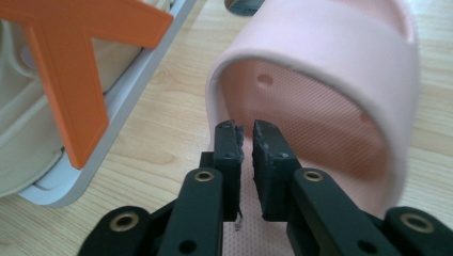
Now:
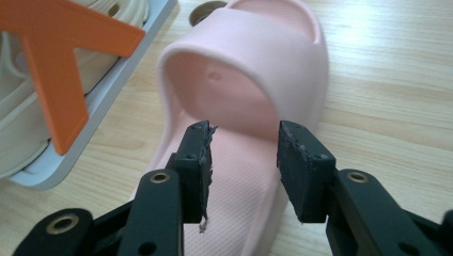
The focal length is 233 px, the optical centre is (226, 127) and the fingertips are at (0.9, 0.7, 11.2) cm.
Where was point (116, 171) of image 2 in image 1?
[143, 190]
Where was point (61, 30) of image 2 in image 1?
[75, 16]
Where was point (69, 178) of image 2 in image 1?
[88, 195]
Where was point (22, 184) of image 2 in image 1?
[34, 201]
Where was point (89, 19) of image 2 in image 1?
[108, 2]
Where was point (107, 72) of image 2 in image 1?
[128, 65]
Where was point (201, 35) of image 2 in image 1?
[272, 36]
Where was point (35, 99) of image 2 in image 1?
[46, 102]
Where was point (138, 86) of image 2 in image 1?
[165, 85]
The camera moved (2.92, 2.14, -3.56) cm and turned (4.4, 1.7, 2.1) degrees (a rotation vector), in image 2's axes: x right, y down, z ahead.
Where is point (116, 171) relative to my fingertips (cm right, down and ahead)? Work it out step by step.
Match in image 1: (143, 190)
Lens distortion: small
Without the rotation = (143, 190) rotated by (-4.4, -1.7, -2.1) degrees = (136, 214)
Disparity in y = 214 - 171 = 43 px
Pixels from centre = 214 - 127 = 87 px
Depth = (focal length * move down - pixels from centre * move ahead) / disparity = (233 * 2.14 - 87 * (-3.56)) / 43 = (498.62 - (-309.72)) / 43 = 808.34 / 43 = 18.8 cm
Right of the camera = (x - centre x) * depth / focal length = (116 - 226) * 18.8 / 233 = -8.9 cm
Down from the camera = (y - centre y) * depth / focal length = (171 - 127) * 18.8 / 233 = 3.6 cm
Offset = (right, down, depth) - fingertips = (-8.9, 3.6, 18.8) - (0.9, 0.7, 11.2) = (-9.8, 2.9, 7.6) cm
If I closed now, would that point be between the fingertips? no
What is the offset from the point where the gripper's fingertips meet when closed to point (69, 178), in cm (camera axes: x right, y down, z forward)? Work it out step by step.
Match in image 1: (88, 195)
Lens distortion: small
Without the rotation = (88, 195) rotated by (-4.4, -1.7, -2.1) degrees = (78, 222)
Disparity in y = 222 - 178 = 44 px
Pixels from centre = 222 - 127 = 95 px
Depth = (focal length * move down - pixels from centre * move ahead) / disparity = (233 * 2.14 - 95 * (-3.56)) / 44 = (498.62 - (-338.2)) / 44 = 836.82 / 44 = 19.0 cm
Right of the camera = (x - centre x) * depth / focal length = (69 - 226) * 19.0 / 233 = -12.8 cm
Down from the camera = (y - centre y) * depth / focal length = (178 - 127) * 19.0 / 233 = 4.2 cm
Offset = (right, down, depth) - fingertips = (-12.8, 4.2, 19.0) - (0.9, 0.7, 11.2) = (-13.7, 3.5, 7.8) cm
If I closed now, would that point be between the fingertips? no
